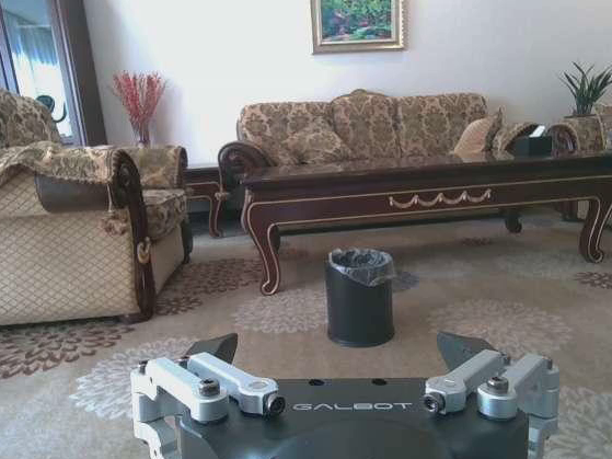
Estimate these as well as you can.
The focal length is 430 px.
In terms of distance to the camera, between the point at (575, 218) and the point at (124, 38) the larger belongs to the point at (124, 38).
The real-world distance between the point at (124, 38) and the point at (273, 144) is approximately 5.4ft.
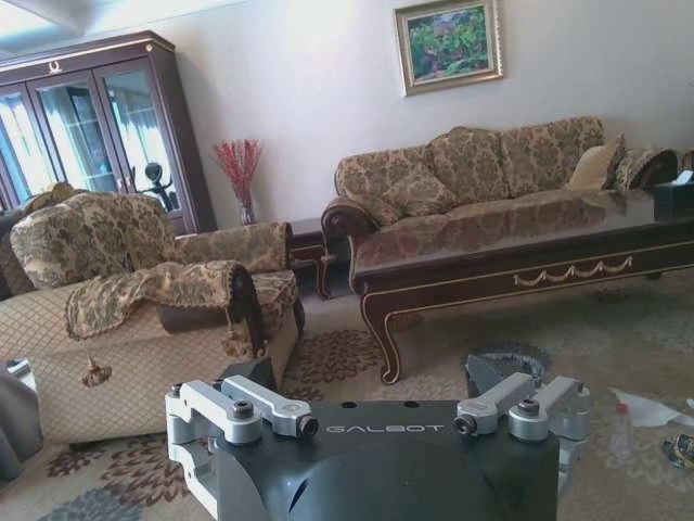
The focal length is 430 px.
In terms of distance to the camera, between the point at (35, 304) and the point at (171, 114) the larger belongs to the point at (171, 114).
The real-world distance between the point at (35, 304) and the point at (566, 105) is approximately 12.3ft.
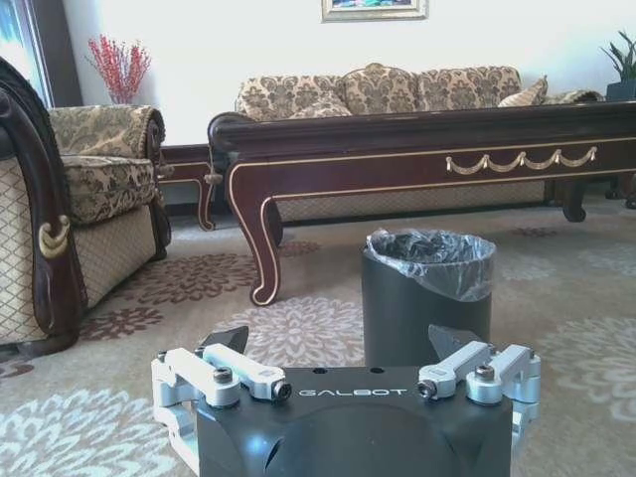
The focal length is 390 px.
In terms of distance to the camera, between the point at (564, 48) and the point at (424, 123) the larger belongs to the point at (564, 48).
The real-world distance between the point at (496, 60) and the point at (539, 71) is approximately 1.2ft.
